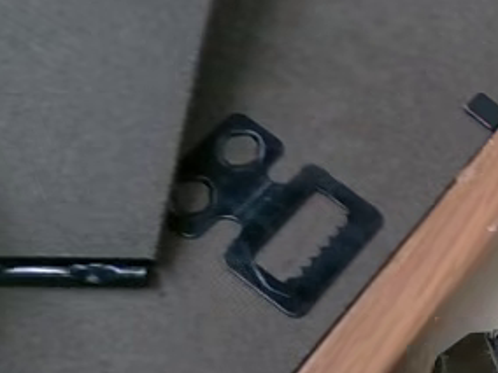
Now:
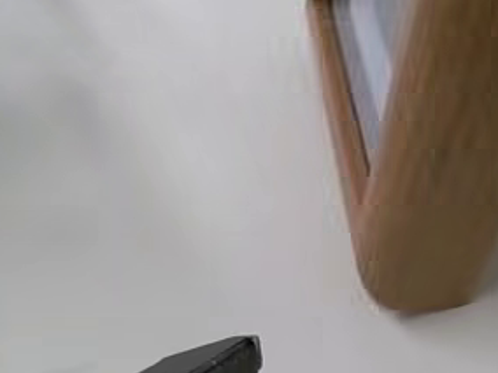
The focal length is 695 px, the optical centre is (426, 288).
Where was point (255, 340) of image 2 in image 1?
on the gripper
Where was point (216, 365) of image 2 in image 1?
on the gripper
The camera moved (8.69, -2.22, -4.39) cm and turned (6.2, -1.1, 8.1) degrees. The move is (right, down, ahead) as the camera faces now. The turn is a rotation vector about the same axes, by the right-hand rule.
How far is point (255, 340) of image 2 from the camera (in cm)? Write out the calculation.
Match in image 1: it moves with the camera, so can't triangulate
Depth ≈ 10.2 cm
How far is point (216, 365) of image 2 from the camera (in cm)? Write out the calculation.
Match in image 1: it moves with the camera, so can't triangulate
Depth ≈ 8.5 cm
